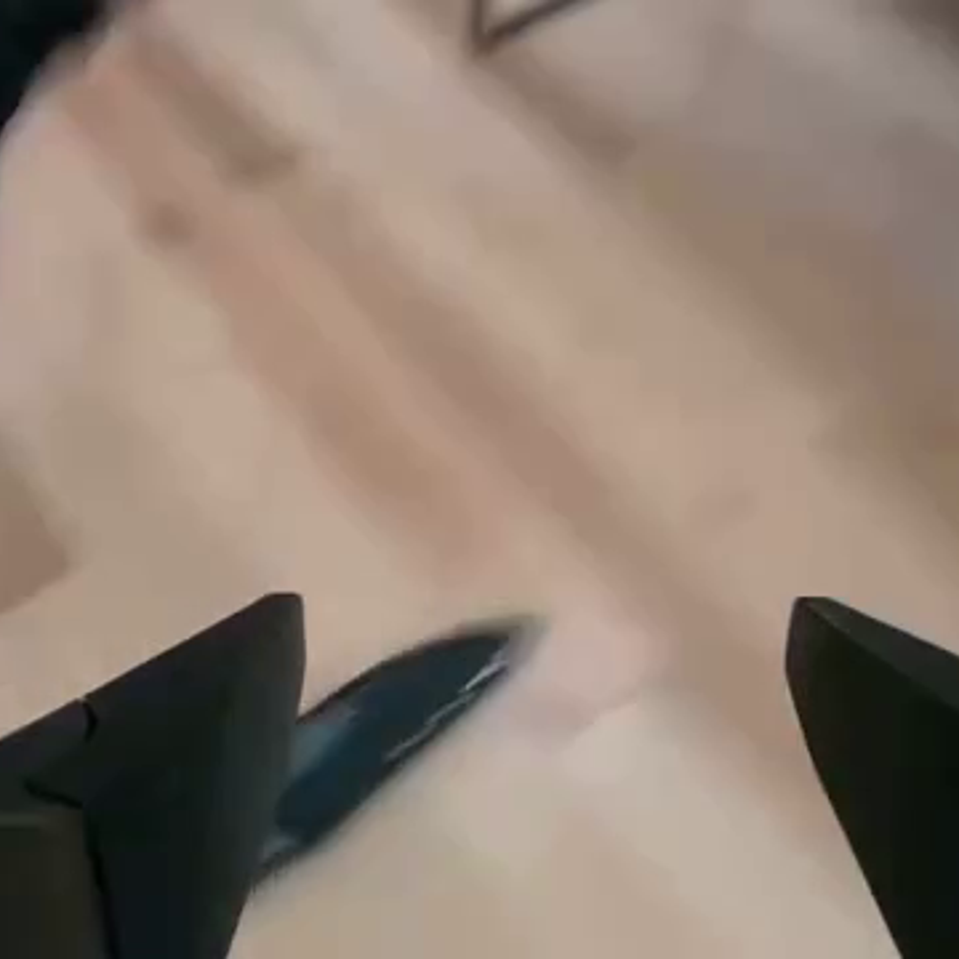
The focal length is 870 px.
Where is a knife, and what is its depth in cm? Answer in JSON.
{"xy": [390, 717], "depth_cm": 26.5}
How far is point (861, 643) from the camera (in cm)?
9.0
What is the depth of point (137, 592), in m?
0.294
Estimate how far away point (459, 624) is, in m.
0.294
